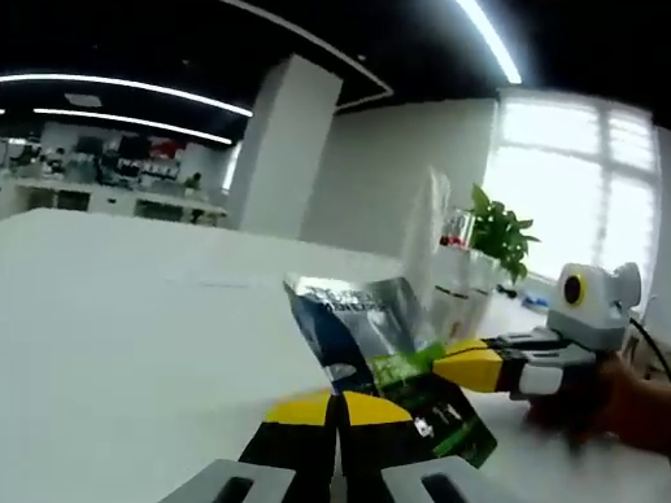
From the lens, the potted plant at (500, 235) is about 0.81 m away.
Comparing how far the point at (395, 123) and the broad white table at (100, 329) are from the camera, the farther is the point at (395, 123).
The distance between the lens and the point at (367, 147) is 3.41 m.
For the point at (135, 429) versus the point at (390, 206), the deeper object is the point at (390, 206).
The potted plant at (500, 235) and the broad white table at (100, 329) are 0.99 m apart.
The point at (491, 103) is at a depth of 2.21 m.
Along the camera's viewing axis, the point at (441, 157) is 2.62 m out.
